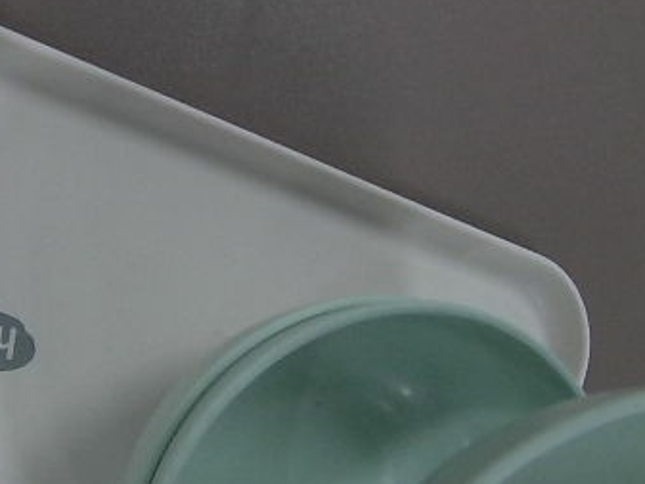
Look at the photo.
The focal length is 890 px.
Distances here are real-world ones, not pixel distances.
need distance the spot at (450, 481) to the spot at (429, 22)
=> About 17.7 cm.
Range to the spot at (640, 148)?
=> About 35.7 cm.
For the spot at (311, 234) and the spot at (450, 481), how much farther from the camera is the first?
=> About 10.6 cm.
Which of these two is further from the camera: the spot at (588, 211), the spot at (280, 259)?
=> The spot at (588, 211).
